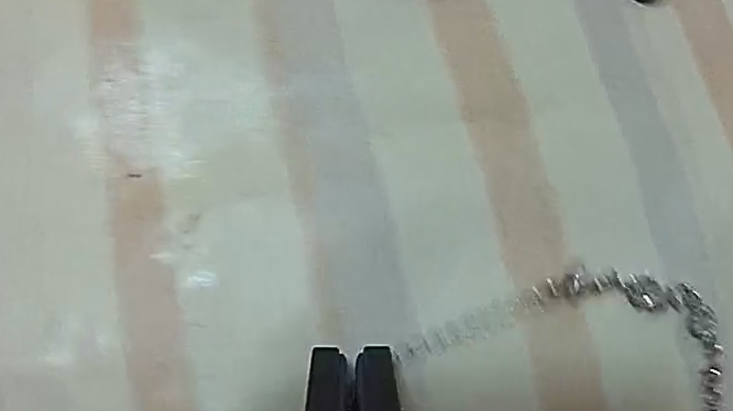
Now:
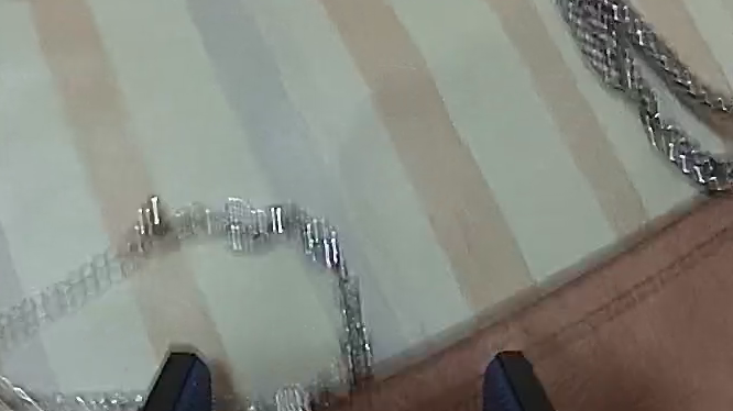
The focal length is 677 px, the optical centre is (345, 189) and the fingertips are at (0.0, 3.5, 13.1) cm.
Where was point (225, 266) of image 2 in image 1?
[616, 331]
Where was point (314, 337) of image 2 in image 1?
[682, 410]
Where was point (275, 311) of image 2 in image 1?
[653, 380]
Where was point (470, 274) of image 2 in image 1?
out of view
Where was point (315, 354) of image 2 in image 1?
out of view
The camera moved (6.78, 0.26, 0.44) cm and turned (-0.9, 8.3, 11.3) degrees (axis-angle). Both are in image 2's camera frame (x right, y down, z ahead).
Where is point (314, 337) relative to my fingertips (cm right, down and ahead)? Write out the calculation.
In image 1: (682, 410)
Lens distortion: too large to triangulate
Estimated depth ≈ 13.6 cm
Right of the camera = (x − centre x) × depth ÷ focal length = (314 − 345) × 13.6 ÷ 677 = -0.6 cm
Down from the camera = (y − centre y) × depth ÷ focal length = (337 − 189) × 13.6 ÷ 677 = 3.0 cm
From the fingertips = (right, down, depth) − fingertips = (-0.6, 3.0, 13.6) − (0.0, 3.5, 13.1) = (-0.6, -0.5, 0.5) cm
Between the fingers? maybe
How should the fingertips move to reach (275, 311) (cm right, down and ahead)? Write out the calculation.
In image 1: (653, 380)
Lens distortion: too large to triangulate
Estimated depth ≈ 13.7 cm
Right of the camera = (x − centre x) × depth ÷ focal length = (275 − 345) × 13.7 ÷ 677 = -1.4 cm
Down from the camera = (y − centre y) × depth ÷ focal length = (311 − 189) × 13.7 ÷ 677 = 2.5 cm
From the fingertips = (right, down, depth) − fingertips = (-1.4, 2.5, 13.7) − (0.0, 3.5, 13.1) = (-1.4, -1.0, 0.6) cm
Between the fingers? maybe
